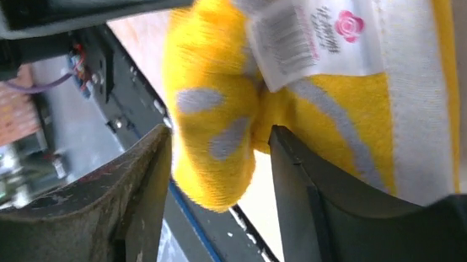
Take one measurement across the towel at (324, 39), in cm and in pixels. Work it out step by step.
True size ~ 9.4 cm
Endpoints: (166, 46), (451, 35)
Size in pixels = sqrt((451 - 166)**2 + (46 - 35)**2) = 285 px
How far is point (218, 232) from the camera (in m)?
0.272
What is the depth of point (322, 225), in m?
0.072
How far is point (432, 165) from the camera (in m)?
0.106
